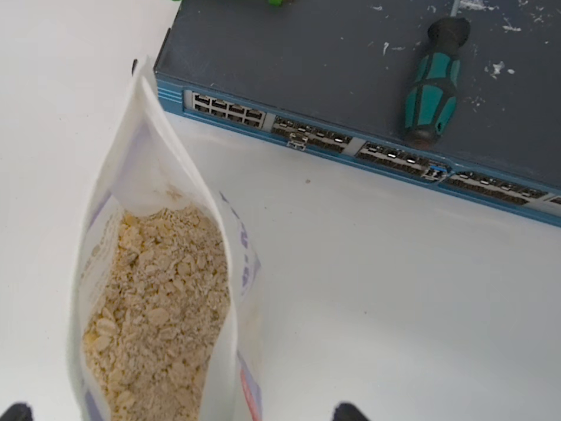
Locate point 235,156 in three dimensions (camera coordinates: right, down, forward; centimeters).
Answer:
(-4.0, -4.2, 33.1)

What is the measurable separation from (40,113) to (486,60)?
360 millimetres

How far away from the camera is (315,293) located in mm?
312

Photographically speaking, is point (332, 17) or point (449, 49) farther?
point (332, 17)

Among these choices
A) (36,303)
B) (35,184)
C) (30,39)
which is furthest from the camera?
(30,39)

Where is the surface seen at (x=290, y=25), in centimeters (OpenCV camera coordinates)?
(0.5, -13.7, 32.4)

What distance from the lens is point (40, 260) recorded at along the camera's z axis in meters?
0.272

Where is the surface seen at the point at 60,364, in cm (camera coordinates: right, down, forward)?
(-15.6, 10.3, 25.7)

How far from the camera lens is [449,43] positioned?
1.032 ft

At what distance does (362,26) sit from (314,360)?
0.240 m

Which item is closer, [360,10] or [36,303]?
[36,303]

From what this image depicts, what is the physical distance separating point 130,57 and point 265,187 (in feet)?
0.545

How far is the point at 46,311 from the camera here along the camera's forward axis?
0.264 meters

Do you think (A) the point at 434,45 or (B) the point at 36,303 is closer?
(B) the point at 36,303

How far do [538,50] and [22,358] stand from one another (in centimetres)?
44.1

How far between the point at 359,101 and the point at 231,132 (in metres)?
0.100

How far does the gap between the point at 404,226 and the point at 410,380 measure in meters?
0.104

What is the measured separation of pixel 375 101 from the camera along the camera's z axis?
318 mm

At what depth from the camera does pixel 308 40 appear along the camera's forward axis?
0.323 meters

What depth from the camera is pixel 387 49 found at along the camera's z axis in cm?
33.4

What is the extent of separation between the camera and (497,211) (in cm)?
36.2

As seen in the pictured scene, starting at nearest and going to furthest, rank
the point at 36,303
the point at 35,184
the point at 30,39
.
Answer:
the point at 36,303, the point at 35,184, the point at 30,39

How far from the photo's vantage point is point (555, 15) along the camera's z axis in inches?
14.63
